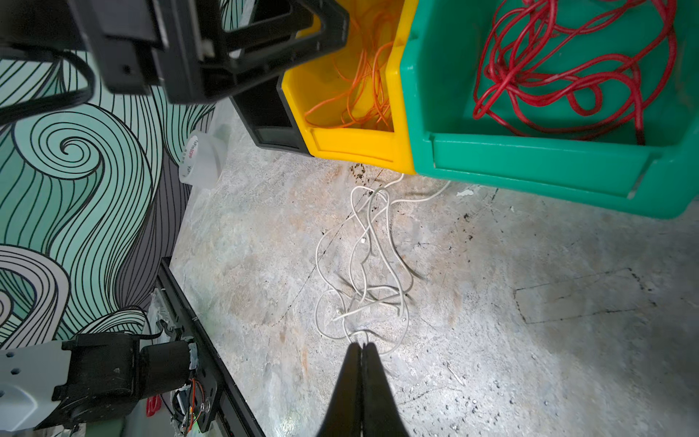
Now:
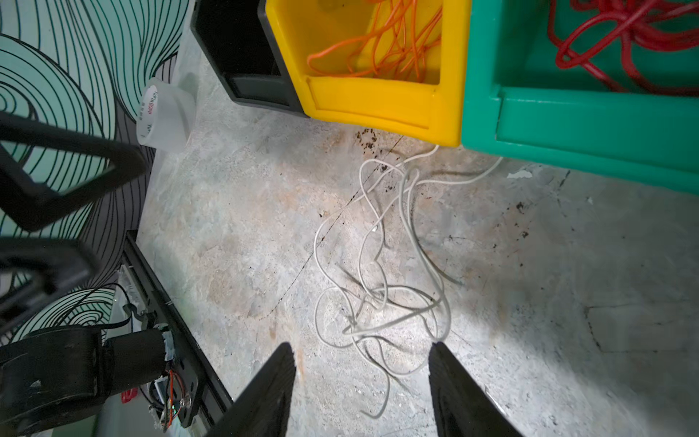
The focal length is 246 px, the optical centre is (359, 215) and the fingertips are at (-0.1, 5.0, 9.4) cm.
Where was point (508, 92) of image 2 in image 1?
[436, 136]
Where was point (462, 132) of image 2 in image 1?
[413, 163]
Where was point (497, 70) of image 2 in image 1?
[426, 122]
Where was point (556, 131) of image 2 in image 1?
[468, 161]
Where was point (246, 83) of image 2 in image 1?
[267, 132]
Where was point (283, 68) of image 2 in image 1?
[293, 121]
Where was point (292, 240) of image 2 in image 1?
[300, 255]
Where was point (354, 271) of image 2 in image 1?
[348, 277]
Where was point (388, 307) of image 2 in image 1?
[374, 304]
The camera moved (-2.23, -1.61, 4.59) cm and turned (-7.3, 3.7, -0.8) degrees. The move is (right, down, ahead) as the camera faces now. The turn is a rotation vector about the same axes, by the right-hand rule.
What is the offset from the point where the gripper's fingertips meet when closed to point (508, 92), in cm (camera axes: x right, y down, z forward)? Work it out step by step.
Match in image 1: (436, 136)
Lens distortion: small
Corrected for the turn = (436, 136) rotated by (7.3, -3.7, 0.8) degrees = (424, 103)
Disparity in x = 424 - 508 = -84 px
Pixels from centre = 424 - 359 = 65 px
Depth = (focal length · move right - pixels from centre · move ahead) / disparity = (246 · (-2.23) - 65 · 4.59) / (-84) = (-548.58 - 298.35) / (-84) = -846.93 / (-84) = 10.1 cm
Right of the camera ≈ 6.1 cm
Down from the camera ≈ -4.7 cm
Offset = (right, down, depth) - fingertips = (6.1, -4.7, 10.1) - (-0.1, 5.0, 9.4) = (6.2, -9.7, 0.7) cm
Is that point where the fingertips would close? no
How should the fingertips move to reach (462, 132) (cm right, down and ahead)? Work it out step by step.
Match in image 1: (413, 163)
Lens distortion: small
Corrected for the turn = (413, 163) rotated by (7.3, -3.7, 0.8) degrees = (399, 131)
Disparity in x = 399 - 462 = -63 px
Pixels from centre = 399 - 359 = 40 px
Depth = (focal length · move right - pixels from centre · move ahead) / disparity = (246 · (-2.23) - 40 · 4.59) / (-63) = (-548.58 - 183.6) / (-63) = -732.18 / (-63) = 11.6 cm
Right of the camera ≈ 4.8 cm
Down from the camera ≈ -3.7 cm
Offset = (right, down, depth) - fingertips = (4.8, -3.7, 11.6) - (-0.1, 5.0, 9.4) = (4.9, -8.7, 2.2) cm
Is that point where the fingertips would close? no
